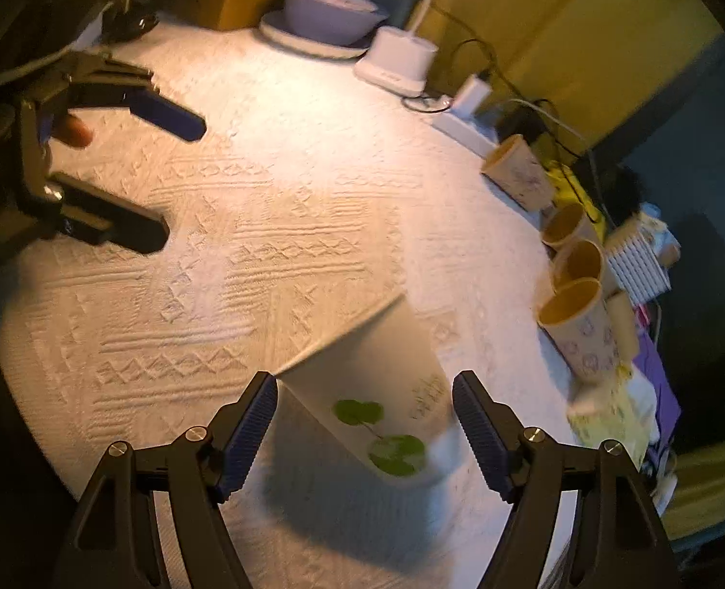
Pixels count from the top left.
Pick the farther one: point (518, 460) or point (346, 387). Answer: That would be point (346, 387).
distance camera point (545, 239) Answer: It's about 32.4 centimeters away.
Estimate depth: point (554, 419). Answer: Estimated at 21.0 centimeters.
